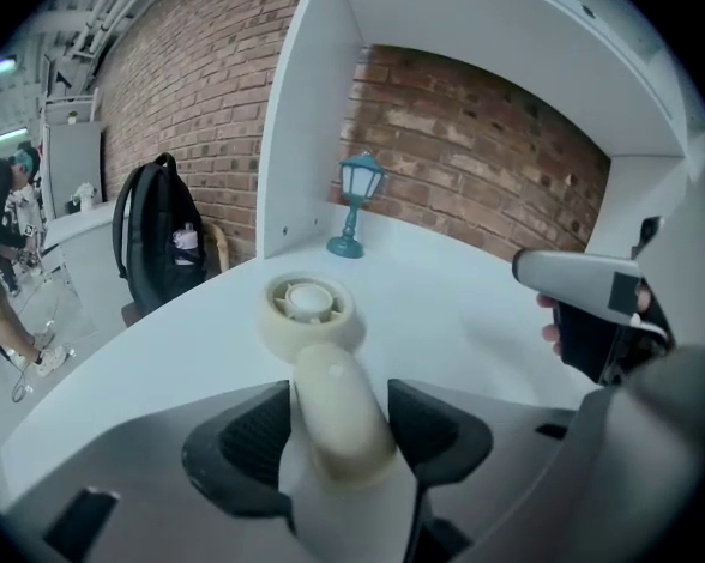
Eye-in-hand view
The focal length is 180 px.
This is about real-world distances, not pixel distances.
* **straight-line distance pixel column 227, row 320 to pixel column 198, row 222:** 581 millimetres
* **depth to pixel column 248, row 277:** 224 millimetres
* **depth of pixel column 198, row 222:** 493 millimetres
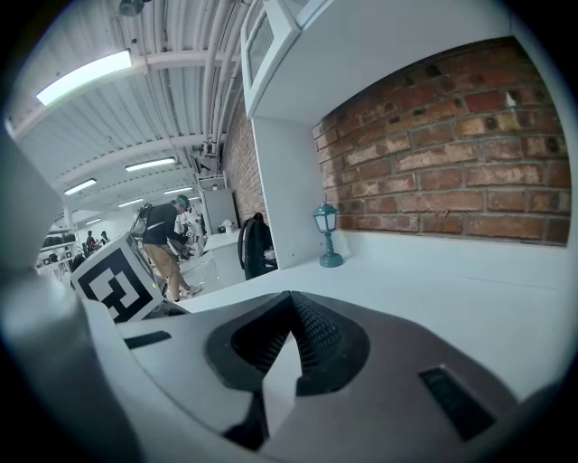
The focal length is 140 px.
* **straight-line distance pixel column 175, row 142 to pixel column 310, row 123:** 3578 millimetres
* **depth to pixel column 310, row 123:** 470 millimetres
* **depth of pixel column 262, row 233:** 874 millimetres
